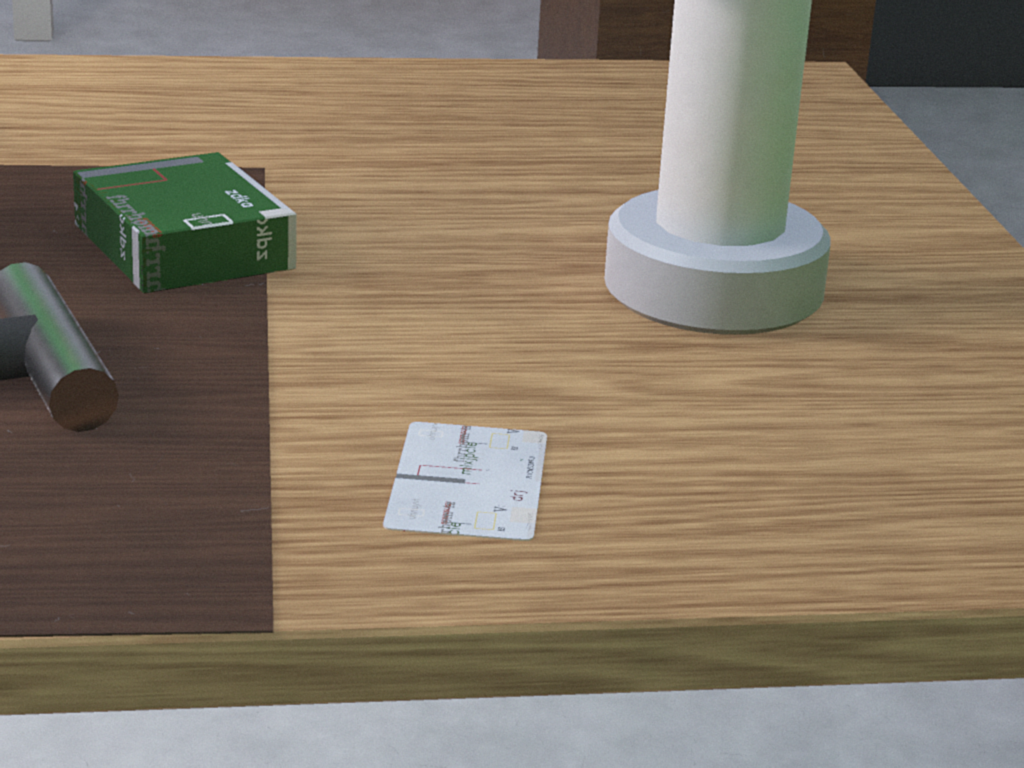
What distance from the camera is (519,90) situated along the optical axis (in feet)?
4.013

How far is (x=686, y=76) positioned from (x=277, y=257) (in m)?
0.203

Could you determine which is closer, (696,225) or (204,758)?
(696,225)

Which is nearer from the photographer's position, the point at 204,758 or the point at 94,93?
the point at 94,93

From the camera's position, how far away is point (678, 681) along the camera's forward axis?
2.329 feet

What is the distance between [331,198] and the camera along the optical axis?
1045 mm

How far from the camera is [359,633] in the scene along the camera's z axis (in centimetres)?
68.5

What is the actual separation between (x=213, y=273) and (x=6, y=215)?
0.129 m

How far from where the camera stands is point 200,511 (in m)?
0.749

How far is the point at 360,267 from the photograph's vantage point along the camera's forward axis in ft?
3.168

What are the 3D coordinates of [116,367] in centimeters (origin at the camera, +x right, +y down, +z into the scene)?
(-16.2, -0.7, 85.3)

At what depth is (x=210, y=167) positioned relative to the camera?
992 mm

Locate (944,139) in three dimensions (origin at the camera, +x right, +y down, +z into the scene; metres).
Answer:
(0.731, -0.413, 3.530)

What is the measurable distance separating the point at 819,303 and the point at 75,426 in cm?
34.0

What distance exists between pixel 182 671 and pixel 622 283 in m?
0.326

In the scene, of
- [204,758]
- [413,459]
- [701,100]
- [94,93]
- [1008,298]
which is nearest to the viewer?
[413,459]

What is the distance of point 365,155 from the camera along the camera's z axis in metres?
1.106
